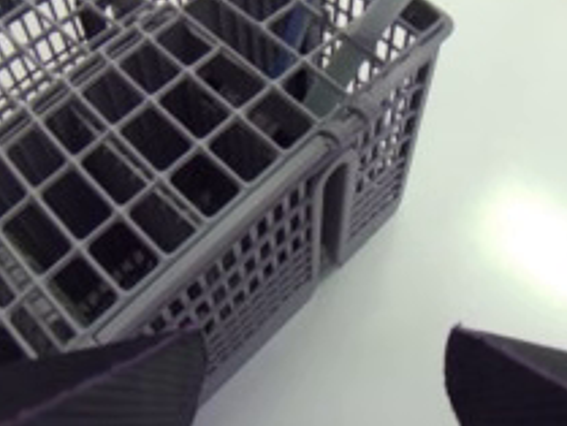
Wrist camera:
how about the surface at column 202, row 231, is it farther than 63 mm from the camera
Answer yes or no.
yes
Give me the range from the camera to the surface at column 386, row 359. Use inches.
10.2 in
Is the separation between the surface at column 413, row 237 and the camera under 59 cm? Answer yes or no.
yes
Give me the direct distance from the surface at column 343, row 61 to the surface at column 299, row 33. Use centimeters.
1.9 cm
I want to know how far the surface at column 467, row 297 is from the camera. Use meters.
0.270 m
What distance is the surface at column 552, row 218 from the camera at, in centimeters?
28.7 cm
